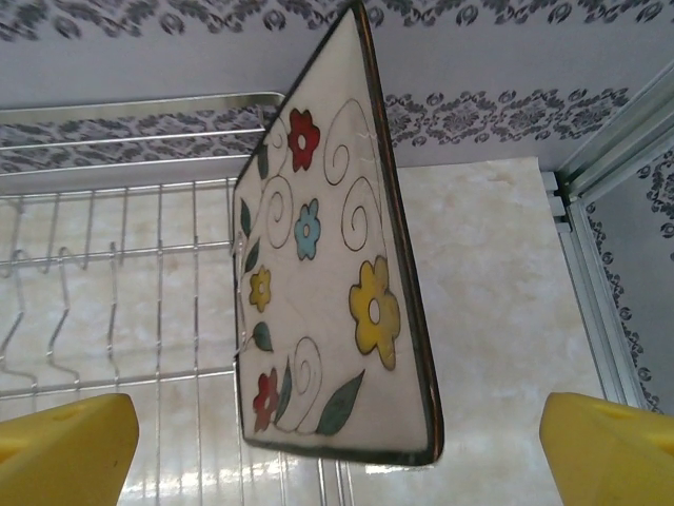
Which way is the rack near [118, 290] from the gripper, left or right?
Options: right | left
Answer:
left
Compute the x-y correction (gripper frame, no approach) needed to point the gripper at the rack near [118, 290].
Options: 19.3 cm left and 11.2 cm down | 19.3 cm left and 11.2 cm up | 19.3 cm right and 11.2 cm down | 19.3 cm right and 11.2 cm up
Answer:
19.3 cm left and 11.2 cm down
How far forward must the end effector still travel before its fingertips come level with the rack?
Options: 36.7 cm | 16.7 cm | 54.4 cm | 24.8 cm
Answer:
24.8 cm
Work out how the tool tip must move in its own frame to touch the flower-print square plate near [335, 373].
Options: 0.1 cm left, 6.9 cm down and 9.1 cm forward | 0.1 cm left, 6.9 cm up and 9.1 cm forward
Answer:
0.1 cm left, 6.9 cm down and 9.1 cm forward
